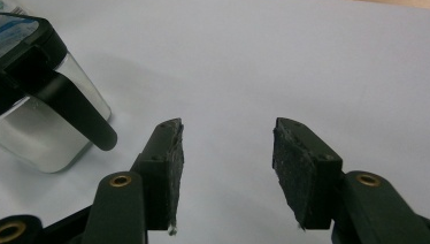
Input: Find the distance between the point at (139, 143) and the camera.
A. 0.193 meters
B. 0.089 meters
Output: A
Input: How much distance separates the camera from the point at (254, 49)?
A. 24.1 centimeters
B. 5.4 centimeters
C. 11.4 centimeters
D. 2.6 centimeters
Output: A
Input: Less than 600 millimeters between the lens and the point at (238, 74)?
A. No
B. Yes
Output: B
